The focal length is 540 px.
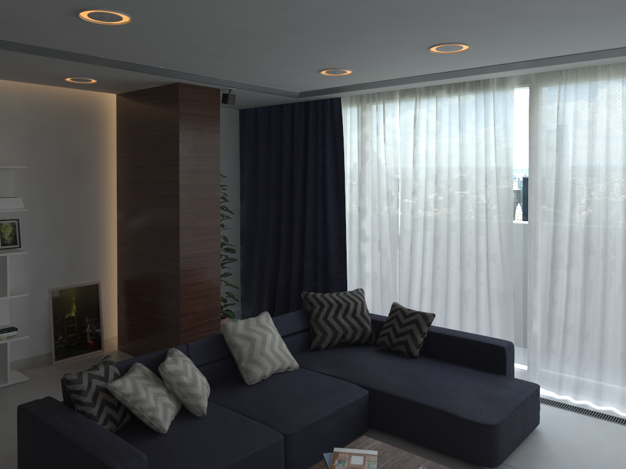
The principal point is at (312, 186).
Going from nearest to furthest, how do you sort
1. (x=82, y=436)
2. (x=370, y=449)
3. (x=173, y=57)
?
1. (x=82, y=436)
2. (x=370, y=449)
3. (x=173, y=57)

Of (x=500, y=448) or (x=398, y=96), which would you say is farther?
(x=398, y=96)

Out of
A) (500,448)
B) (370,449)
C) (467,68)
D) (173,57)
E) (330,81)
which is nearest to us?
(370,449)

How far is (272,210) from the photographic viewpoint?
620cm

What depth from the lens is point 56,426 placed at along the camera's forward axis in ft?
8.68

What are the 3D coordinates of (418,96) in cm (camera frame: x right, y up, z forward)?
(99, 84, 506)

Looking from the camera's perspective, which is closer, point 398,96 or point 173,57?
point 173,57

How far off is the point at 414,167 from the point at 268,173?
1.93 meters

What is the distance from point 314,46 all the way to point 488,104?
6.29 feet

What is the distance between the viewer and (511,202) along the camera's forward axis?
177 inches

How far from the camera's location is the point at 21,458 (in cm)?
289

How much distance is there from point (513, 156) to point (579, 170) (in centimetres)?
53

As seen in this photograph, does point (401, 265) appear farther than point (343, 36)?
Yes

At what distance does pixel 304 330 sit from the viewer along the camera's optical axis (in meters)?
4.50

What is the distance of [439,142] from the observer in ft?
16.1

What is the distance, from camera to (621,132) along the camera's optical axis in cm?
395

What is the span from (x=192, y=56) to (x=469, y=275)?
117 inches

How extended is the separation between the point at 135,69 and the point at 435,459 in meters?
3.41

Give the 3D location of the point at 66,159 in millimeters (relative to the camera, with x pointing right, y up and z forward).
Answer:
(-2328, 253, 5110)

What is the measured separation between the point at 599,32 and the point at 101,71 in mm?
3479

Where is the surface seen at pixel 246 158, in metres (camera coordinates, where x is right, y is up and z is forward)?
(-0.80, 0.34, 6.49)

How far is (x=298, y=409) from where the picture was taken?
3.29 meters

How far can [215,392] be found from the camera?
3.57m
